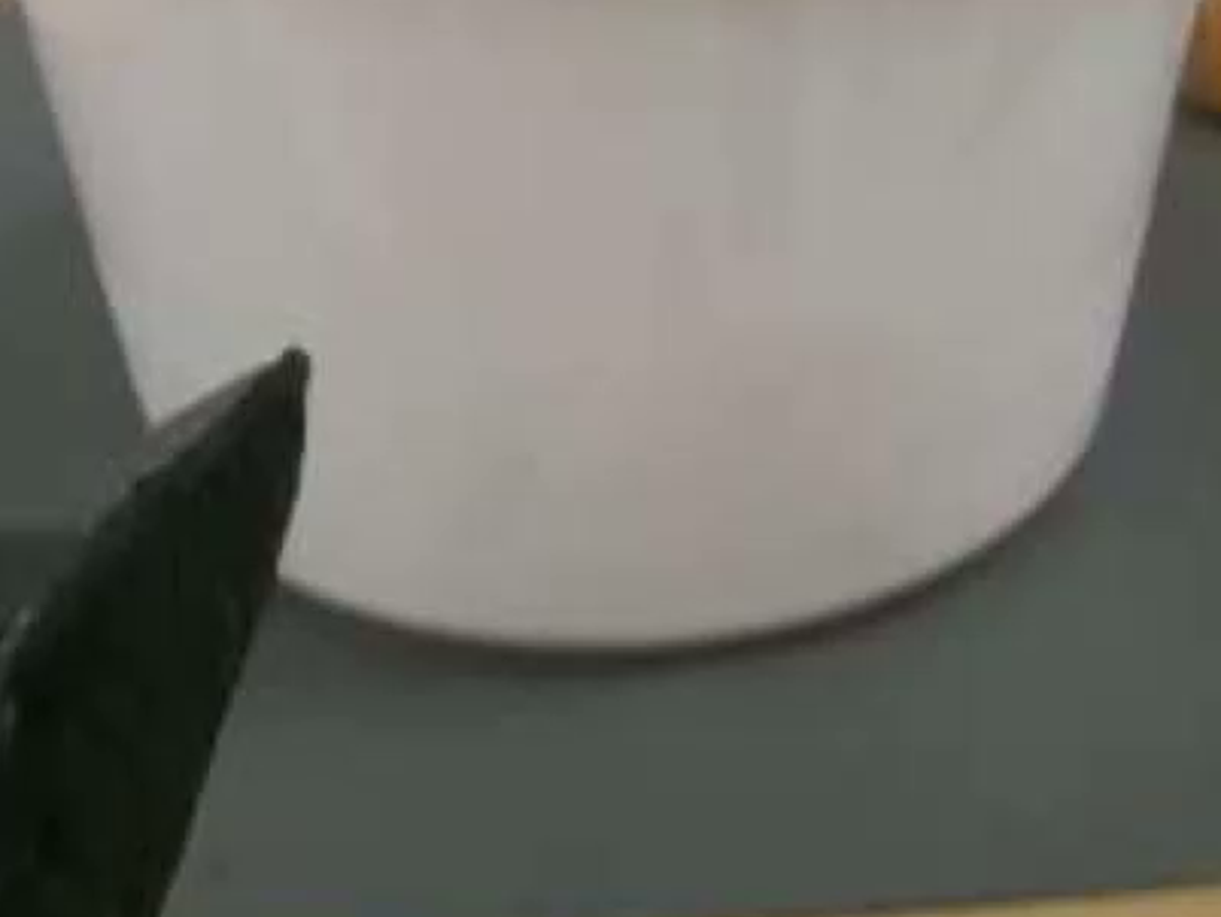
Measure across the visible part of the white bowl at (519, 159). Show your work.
True size ≈ 17.2 cm
Opposite edges: (72, 164), (1162, 153)
Size in pixels = √((1162 − 72)² + (164 − 153)²) = 1090 px
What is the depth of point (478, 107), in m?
0.19
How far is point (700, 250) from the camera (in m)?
0.20
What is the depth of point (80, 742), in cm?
8.9
